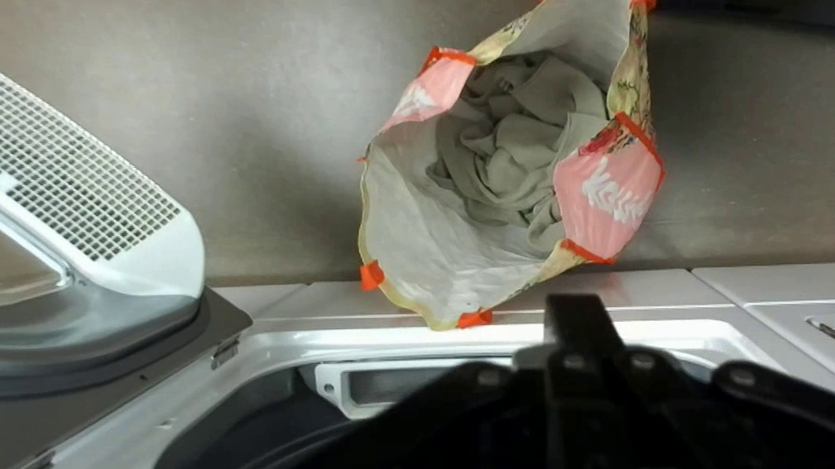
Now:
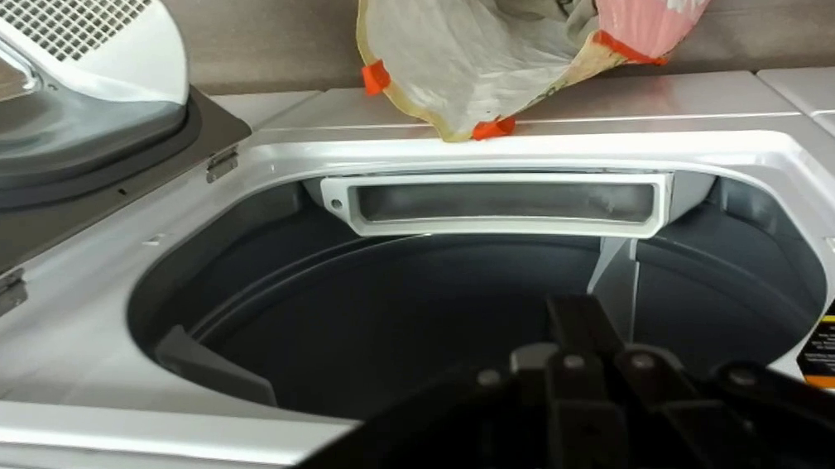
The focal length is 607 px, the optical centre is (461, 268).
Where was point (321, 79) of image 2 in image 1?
[305, 274]
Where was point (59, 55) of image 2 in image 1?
[93, 255]
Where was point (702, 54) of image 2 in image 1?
[643, 254]
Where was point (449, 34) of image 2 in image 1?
[431, 238]
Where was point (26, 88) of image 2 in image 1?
[59, 285]
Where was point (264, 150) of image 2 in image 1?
[261, 338]
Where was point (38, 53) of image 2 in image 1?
[74, 254]
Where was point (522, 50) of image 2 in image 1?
[490, 250]
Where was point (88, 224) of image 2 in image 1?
[112, 408]
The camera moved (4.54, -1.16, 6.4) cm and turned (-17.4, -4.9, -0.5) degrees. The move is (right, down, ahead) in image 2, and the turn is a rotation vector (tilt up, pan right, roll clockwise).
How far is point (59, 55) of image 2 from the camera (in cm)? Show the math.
In image 1: (93, 255)
Lens distortion: small
Corrected for the turn = (93, 255) rotated by (17.4, 4.9, 0.5) degrees = (144, 66)
Shift in x = 144 - 59 = 85 px
Pixels from centre = 144 - 461 = -317 px
Depth = (focal length * move right - pixels from centre * move ahead) / shift = (607 * 4.54 - (-317) * 6.4) / 85 = (2755.78 - (-2028.8)) / 85 = 4784.58 / 85 = 56.3 cm
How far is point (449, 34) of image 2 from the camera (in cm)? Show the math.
In image 1: (431, 238)
Lens distortion: small
Corrected for the turn = (431, 238) rotated by (17.4, 4.9, 0.5) degrees = (484, 44)
Shift in x = 484 - 449 = 35 px
Pixels from centre = 484 - 461 = 23 px
Depth = (focal length * move right - pixels from centre * move ahead) / shift = (607 * 4.54 - 23 * 6.4) / 35 = (2755.78 - 147.2) / 35 = 2608.58 / 35 = 74.5 cm
